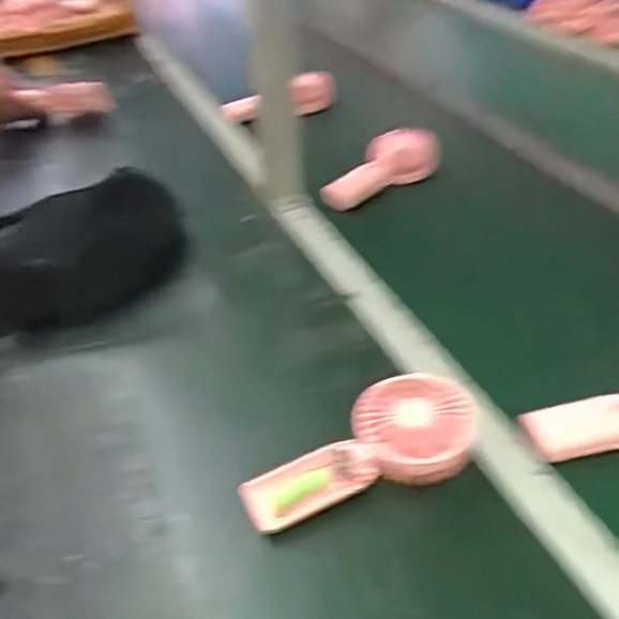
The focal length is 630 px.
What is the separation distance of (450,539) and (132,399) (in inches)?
12.12

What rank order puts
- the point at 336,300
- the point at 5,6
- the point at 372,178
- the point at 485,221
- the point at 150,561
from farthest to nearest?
the point at 5,6
the point at 485,221
the point at 372,178
the point at 336,300
the point at 150,561

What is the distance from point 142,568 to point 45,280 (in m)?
0.315

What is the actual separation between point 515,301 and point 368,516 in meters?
0.627

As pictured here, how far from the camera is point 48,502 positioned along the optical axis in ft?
1.645

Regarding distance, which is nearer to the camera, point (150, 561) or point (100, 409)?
point (150, 561)

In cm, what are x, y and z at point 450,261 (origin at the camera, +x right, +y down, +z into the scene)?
(21.3, -7.2, 95.6)

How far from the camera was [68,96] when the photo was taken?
0.955m

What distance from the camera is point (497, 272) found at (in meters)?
0.988

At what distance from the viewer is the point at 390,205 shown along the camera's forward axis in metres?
0.877

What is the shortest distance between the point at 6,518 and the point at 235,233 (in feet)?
1.362

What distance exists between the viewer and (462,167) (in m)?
0.887

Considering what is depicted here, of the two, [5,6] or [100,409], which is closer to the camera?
[100,409]

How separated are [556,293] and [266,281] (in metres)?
0.545

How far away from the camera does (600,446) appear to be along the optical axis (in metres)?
0.529

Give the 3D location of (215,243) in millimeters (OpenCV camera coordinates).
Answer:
(-115, -81, 776)

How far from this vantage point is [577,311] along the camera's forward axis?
1.016 meters

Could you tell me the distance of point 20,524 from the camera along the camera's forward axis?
0.490 metres

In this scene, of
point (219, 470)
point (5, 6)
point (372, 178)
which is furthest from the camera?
point (5, 6)

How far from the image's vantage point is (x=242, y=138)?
3.334ft

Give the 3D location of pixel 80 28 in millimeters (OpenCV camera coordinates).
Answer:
(-472, -580, 1307)

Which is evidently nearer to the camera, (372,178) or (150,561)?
(150,561)

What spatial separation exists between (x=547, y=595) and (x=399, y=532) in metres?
0.106
